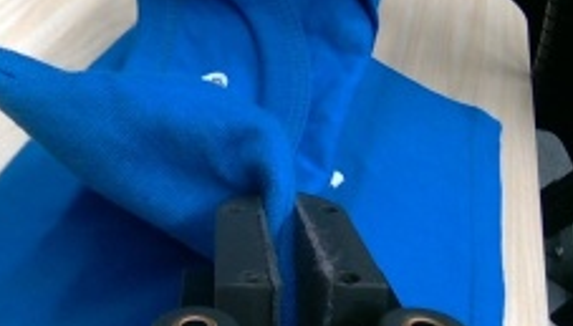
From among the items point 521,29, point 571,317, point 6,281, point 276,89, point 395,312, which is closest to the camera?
point 395,312

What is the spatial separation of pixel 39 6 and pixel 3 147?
0.270 ft

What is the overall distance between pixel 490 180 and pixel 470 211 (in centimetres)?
3.4

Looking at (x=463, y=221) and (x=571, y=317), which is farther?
(x=571, y=317)

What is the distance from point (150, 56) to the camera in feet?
0.63

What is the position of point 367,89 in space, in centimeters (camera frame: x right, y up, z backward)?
(4.4, 4.1, -32.0)

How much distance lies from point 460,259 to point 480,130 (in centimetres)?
10.8

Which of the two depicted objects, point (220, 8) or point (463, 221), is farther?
point (463, 221)

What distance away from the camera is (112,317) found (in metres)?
0.17

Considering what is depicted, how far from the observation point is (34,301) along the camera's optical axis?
0.17 m

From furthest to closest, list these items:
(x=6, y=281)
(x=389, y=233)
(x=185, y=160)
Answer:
1. (x=389, y=233)
2. (x=6, y=281)
3. (x=185, y=160)

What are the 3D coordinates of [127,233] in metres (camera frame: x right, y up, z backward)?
(-0.058, -0.026, -0.193)

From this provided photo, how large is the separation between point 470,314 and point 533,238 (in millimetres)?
83

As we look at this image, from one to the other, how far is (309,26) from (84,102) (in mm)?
109

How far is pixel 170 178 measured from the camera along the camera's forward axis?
122 millimetres

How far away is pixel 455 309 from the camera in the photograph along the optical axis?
25.0cm

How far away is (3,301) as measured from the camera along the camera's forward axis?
16.0cm

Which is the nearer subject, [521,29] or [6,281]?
[6,281]

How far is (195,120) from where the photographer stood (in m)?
0.12

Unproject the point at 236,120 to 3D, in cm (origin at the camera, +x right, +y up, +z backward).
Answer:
(-1.2, 0.9, -12.4)

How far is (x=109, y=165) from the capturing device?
4.60 inches

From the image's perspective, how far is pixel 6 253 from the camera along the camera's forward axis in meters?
0.17

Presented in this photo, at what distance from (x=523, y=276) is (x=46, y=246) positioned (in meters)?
0.23
